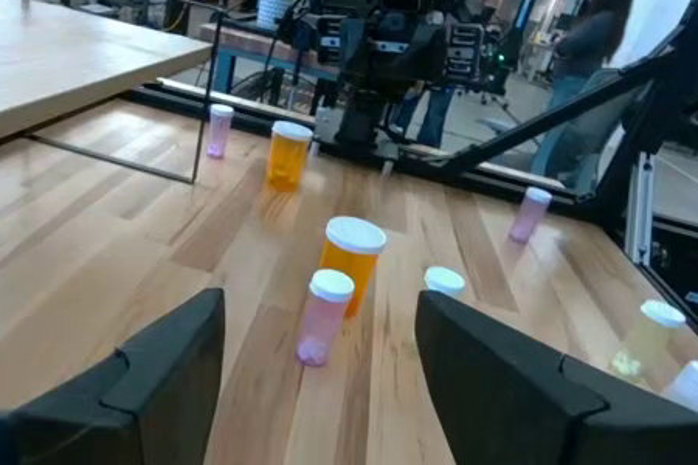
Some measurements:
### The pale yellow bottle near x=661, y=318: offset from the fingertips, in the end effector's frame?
Right by 10.5 inches, then down by 5.2 inches, then forward by 8.9 inches

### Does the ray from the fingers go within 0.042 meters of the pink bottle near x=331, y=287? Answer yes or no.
No

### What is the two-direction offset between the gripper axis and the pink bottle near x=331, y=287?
Right by 0.7 inches, then down by 3.3 inches

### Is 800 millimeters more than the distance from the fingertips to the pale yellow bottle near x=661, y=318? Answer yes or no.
Yes

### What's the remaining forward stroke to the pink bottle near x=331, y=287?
Approx. 7.1 inches

